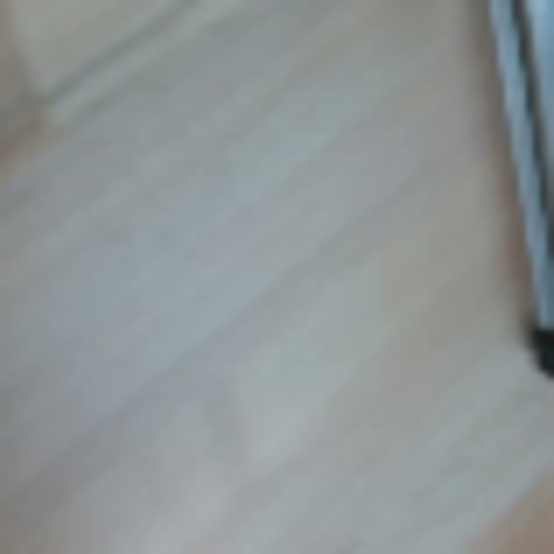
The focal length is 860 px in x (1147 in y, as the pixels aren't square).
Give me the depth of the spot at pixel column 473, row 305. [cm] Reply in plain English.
About 30.0 centimeters.

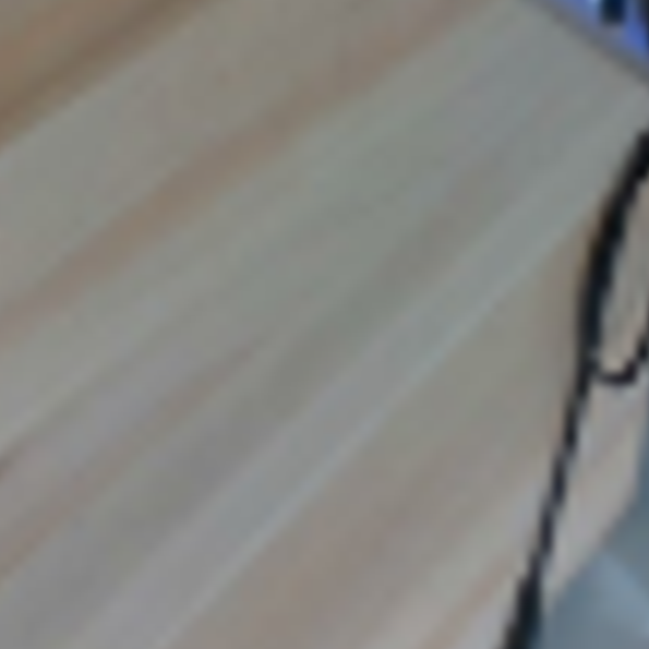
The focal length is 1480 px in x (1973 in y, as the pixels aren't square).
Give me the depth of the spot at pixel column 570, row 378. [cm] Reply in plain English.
About 70.5 centimeters.

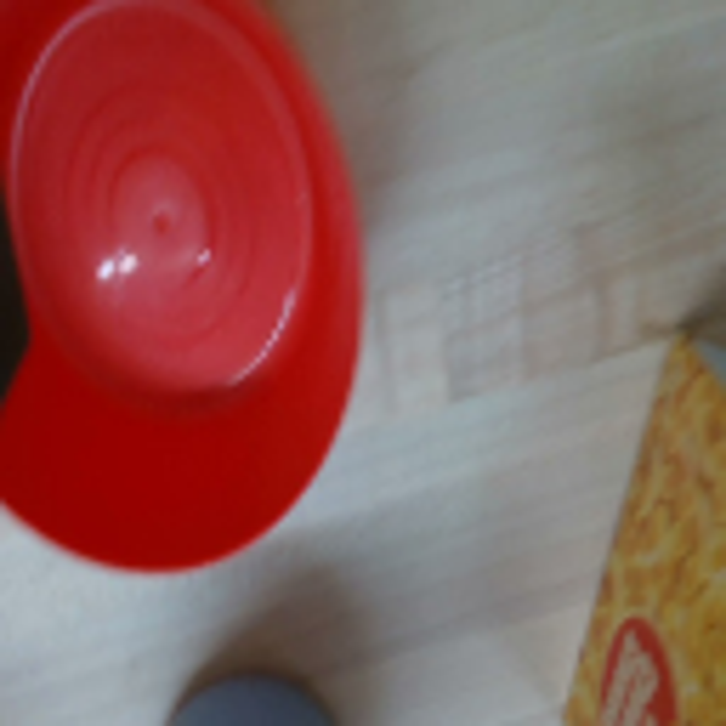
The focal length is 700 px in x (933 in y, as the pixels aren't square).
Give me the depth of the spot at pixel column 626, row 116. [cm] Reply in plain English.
About 22.1 centimeters.

